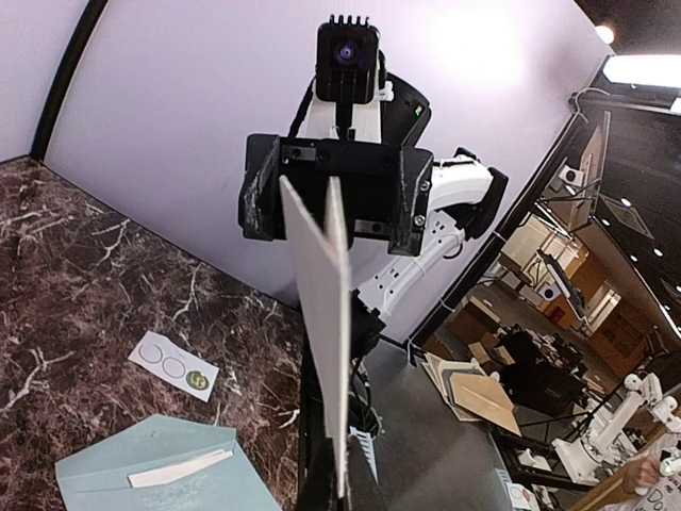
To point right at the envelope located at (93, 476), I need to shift 8.7 in left and 7.7 in down.
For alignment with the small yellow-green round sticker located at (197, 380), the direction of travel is left.
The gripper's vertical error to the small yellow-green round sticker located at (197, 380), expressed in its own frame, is 9.4 in down.
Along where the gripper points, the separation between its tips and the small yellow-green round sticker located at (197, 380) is 10.7 in.
